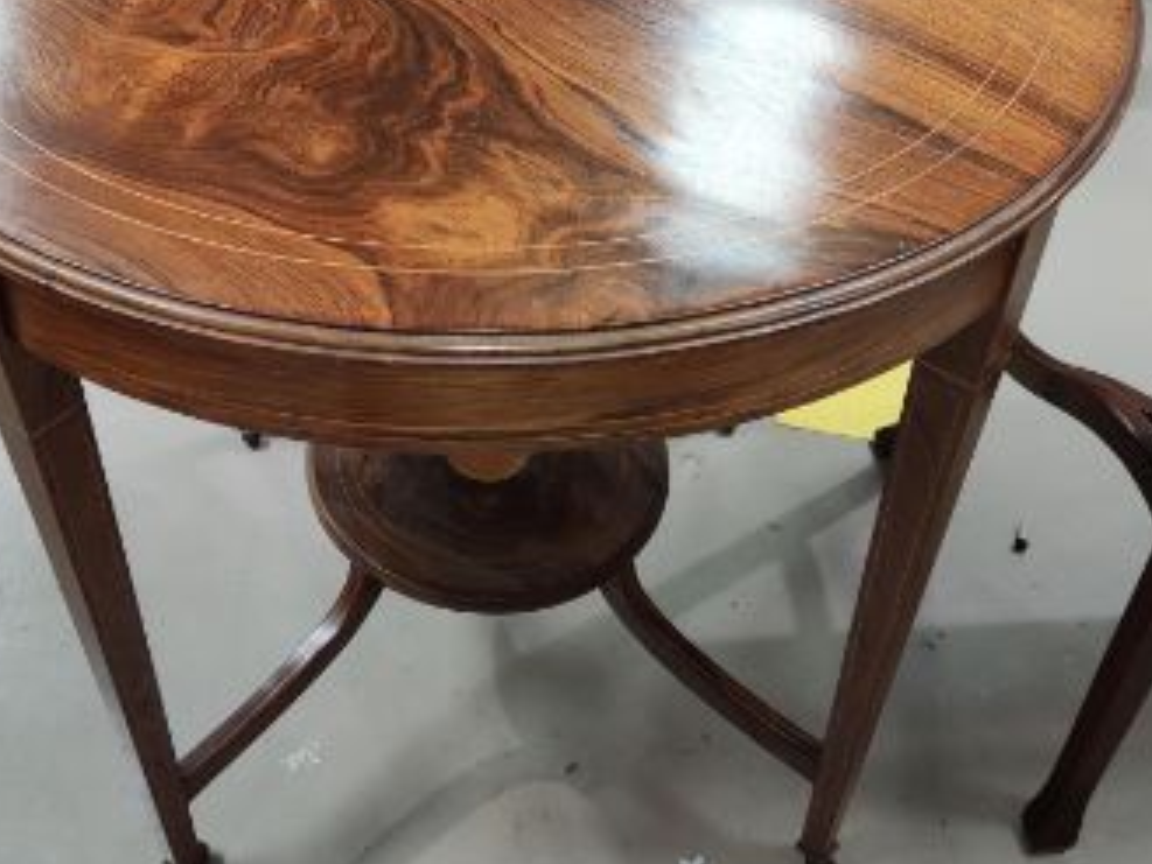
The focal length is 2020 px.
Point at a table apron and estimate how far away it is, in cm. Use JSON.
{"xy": [498, 383], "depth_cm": 115.1}
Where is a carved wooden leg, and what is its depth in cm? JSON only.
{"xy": [912, 540], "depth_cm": 142.2}
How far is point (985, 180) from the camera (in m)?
1.195
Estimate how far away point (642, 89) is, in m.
1.264
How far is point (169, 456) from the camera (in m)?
2.168
